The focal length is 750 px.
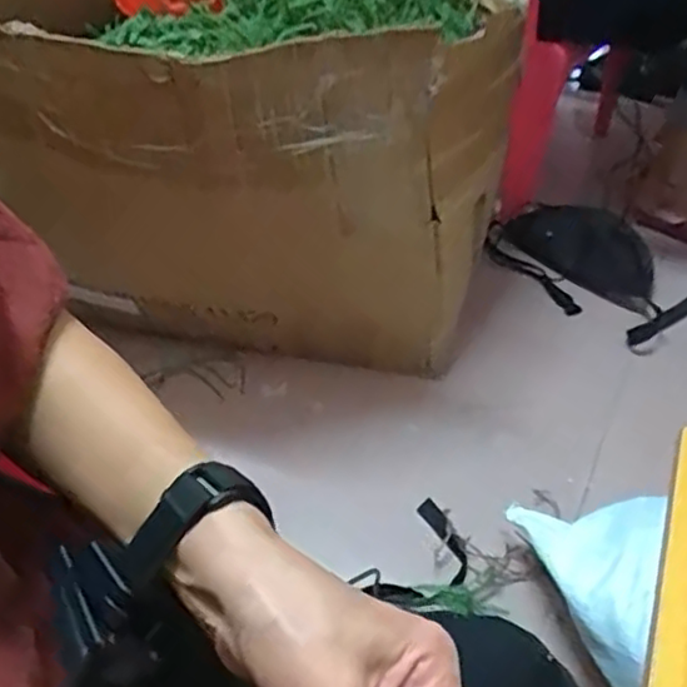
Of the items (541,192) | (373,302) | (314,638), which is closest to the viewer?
(314,638)

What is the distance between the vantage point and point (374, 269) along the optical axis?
39.14 inches

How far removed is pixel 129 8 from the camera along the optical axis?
1.182 metres

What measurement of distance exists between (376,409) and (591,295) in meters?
0.453

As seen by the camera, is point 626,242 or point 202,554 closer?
point 202,554

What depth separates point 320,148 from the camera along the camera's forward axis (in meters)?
0.853

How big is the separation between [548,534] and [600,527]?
5.7cm

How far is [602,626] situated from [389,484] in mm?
383

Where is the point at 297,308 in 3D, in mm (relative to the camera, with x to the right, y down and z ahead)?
(-62, -46, 1015)

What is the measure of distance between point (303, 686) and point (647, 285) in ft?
4.056

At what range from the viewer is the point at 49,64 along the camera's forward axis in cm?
82.3

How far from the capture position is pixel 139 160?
0.853 m

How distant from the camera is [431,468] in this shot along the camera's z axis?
102.8cm

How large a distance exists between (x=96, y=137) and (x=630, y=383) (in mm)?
829

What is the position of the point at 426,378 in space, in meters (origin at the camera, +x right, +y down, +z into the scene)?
(0.129, 0.056, 1.150)

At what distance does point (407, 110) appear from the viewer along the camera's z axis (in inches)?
33.89

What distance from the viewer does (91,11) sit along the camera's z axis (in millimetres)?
1310

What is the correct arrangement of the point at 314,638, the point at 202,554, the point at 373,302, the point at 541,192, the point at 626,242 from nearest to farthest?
the point at 314,638
the point at 202,554
the point at 373,302
the point at 626,242
the point at 541,192

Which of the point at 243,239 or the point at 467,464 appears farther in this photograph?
the point at 467,464

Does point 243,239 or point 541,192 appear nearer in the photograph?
point 243,239

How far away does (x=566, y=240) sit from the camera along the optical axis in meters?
1.348

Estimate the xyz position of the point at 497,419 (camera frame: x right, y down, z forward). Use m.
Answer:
(0.229, 0.115, 1.096)

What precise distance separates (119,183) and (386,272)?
0.350 m
